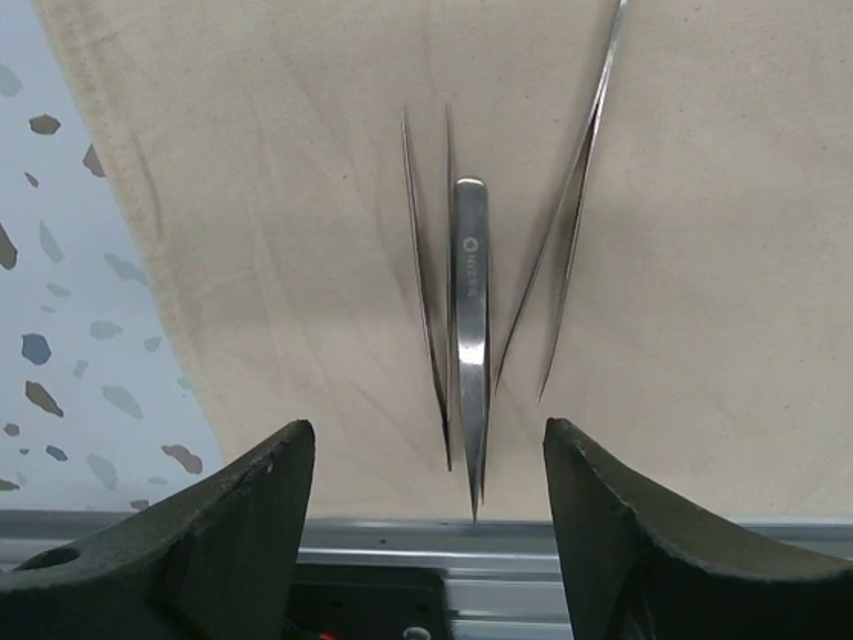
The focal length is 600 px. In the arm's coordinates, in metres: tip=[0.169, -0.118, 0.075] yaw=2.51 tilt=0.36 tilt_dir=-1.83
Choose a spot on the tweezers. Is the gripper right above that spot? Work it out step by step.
Tweezers: at (591, 129)
Spot straight below the gripper: (460, 318)
Offset right in the picture ≈ 0.036 m
Offset up in the picture ≈ 0.062 m
Picture right, in the arm's axes = (cos(yaw), sin(yaw)) = (cos(2.51), sin(2.51)) = (-0.807, 0.590)
Picture up, in the arm's axes = (-sin(yaw), cos(yaw)) = (-0.590, -0.807)
Move = offset right × picture right + offset up × picture up = 0.036 × (-0.807, 0.590) + 0.062 × (-0.590, -0.807) = (-0.066, -0.029) m
New position = tip + move = (0.169, -0.118) + (-0.066, -0.029) = (0.103, -0.147) m
Distance to move = √((-0.066)² + (-0.029)²) = 0.072 m
Lined up (within 0.02 m)? 0.072 ≥ 0.02, so no
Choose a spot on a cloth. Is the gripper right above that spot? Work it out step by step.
Cloth: at (751, 348)
Spot straight below the gripper: (460, 318)
Offset right in the picture ≈ 0.096 m
Offset up in the picture ≈ -0.006 m
Picture right, in the arm's axes = (cos(yaw), sin(yaw)) = (cos(2.51), sin(2.51)) = (-0.807, 0.590)
Picture up, in the arm's axes = (-sin(yaw), cos(yaw)) = (-0.590, -0.807)
Move = offset right × picture right + offset up × picture up = 0.096 × (-0.807, 0.590) + (-0.006) × (-0.590, -0.807) = (-0.074, 0.061) m
New position = tip + move = (0.169, -0.118) + (-0.074, 0.061) = (0.095, -0.057) m
Distance to move = √((-0.074)² + 0.061²) = 0.096 m
Lined up (within 0.02 m)? 0.096 ≥ 0.02, so no
